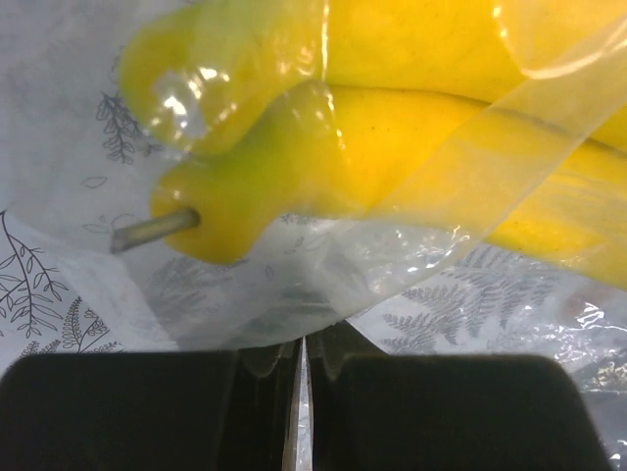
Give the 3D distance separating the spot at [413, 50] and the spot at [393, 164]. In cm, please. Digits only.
3

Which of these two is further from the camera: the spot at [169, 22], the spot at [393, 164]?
spot at [393, 164]

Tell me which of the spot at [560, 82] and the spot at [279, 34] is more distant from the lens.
spot at [560, 82]

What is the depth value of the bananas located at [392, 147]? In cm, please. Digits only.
10

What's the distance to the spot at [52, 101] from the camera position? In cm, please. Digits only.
9

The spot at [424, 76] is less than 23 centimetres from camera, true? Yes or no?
yes

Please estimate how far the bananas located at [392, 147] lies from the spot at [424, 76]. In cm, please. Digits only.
2

